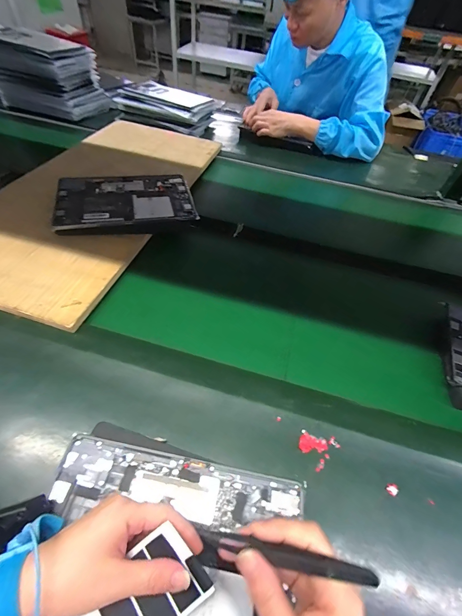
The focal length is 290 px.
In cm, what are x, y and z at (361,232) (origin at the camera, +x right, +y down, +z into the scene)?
(44.0, -25.5, 96.5)

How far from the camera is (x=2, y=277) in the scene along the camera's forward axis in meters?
0.46

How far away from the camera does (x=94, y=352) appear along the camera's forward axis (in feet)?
1.32

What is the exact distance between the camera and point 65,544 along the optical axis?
19.9cm

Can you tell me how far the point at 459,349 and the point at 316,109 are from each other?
910 mm

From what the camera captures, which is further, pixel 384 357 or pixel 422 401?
pixel 384 357

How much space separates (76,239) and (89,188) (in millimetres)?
134

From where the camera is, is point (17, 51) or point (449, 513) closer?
point (449, 513)

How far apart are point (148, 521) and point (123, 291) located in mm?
337

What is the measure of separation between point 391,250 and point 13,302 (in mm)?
1029

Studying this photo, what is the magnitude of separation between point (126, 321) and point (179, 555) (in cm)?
34.4

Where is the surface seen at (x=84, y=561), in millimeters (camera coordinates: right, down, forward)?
(-99, 172, 193)

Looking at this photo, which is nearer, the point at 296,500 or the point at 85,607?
the point at 85,607

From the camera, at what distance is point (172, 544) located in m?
0.22

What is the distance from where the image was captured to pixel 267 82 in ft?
3.39

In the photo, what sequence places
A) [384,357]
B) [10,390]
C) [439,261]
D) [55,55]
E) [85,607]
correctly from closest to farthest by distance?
[85,607] < [10,390] < [384,357] < [55,55] < [439,261]

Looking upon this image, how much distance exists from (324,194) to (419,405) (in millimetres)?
815

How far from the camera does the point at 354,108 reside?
2.827ft

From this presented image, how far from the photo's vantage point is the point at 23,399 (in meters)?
0.37

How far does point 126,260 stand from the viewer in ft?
1.68

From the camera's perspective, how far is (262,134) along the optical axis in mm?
873

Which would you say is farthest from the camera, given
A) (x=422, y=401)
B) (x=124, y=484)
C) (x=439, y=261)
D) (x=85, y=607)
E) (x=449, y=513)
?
(x=439, y=261)

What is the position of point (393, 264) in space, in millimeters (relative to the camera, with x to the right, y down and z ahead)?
(395, -105, 694)
